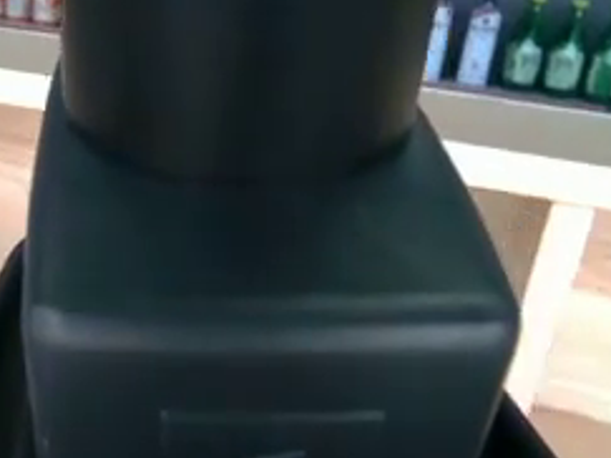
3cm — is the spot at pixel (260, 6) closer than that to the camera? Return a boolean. False
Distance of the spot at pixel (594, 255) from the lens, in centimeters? 49.9cm
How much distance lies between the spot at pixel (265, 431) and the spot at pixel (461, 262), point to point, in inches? 0.8in
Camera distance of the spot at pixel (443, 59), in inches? 71.4in
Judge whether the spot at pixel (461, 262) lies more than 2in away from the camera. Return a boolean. True
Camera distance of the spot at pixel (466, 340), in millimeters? 63mm
